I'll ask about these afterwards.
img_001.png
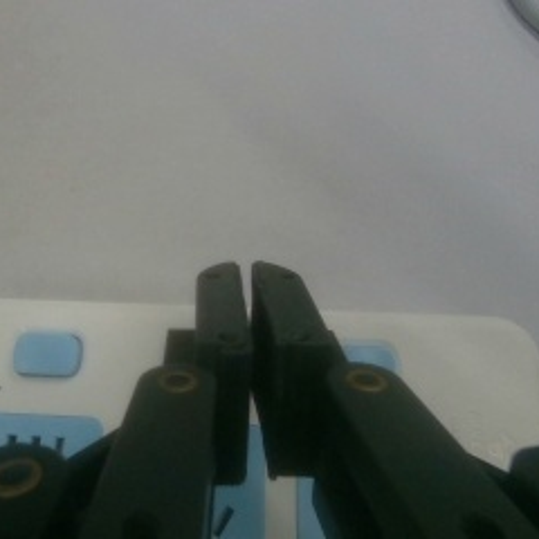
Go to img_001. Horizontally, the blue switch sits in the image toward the left.
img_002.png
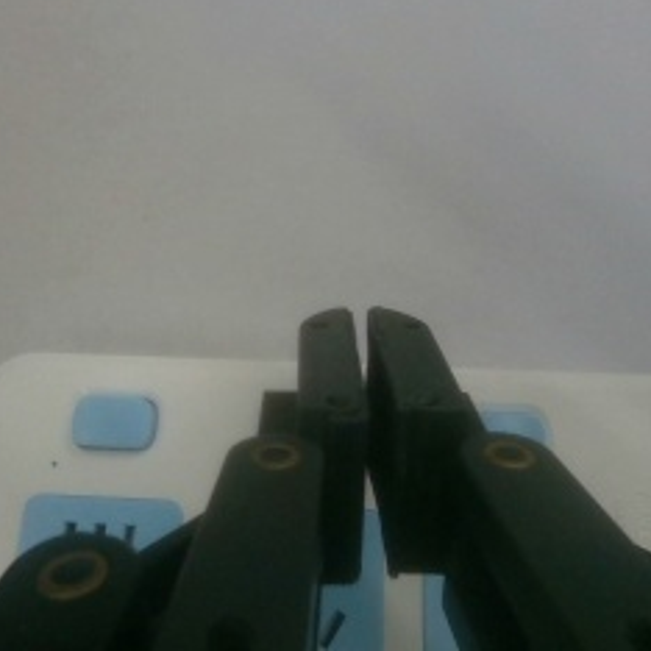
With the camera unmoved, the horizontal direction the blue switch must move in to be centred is right.
